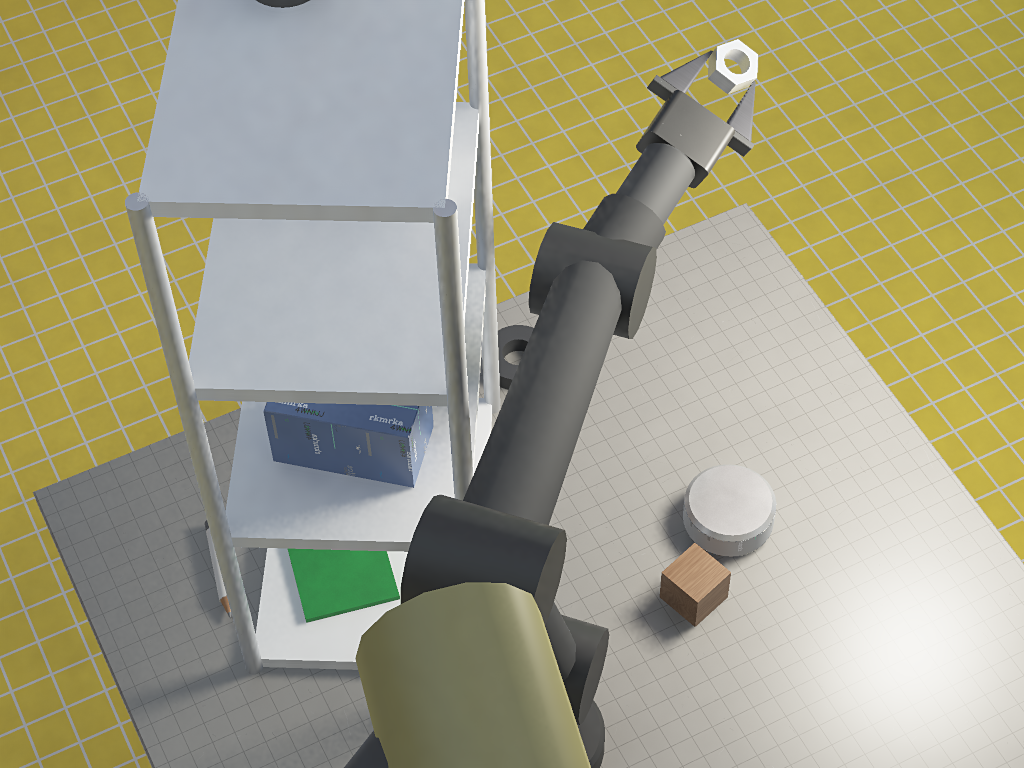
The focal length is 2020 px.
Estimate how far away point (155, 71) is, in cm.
332.5
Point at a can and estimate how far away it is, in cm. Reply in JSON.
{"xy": [729, 510], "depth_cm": 185.8}
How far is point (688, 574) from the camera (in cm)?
180.8
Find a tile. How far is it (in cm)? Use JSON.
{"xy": [341, 581], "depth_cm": 183.7}
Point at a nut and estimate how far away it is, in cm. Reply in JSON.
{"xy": [735, 54], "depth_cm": 177.9}
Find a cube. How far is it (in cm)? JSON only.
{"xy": [695, 584], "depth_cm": 180.2}
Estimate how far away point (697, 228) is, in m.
2.11
